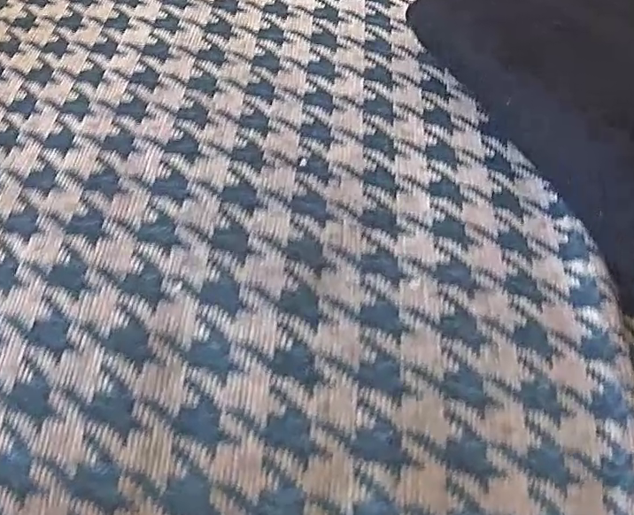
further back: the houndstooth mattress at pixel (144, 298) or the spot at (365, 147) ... spot at (365, 147)
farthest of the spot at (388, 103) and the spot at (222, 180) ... spot at (388, 103)
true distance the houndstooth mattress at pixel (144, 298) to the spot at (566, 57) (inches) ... 7.6
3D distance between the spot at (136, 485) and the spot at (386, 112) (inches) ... 7.1
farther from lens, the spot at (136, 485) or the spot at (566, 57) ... spot at (566, 57)
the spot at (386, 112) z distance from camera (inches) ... 10.7
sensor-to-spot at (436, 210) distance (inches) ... 9.3
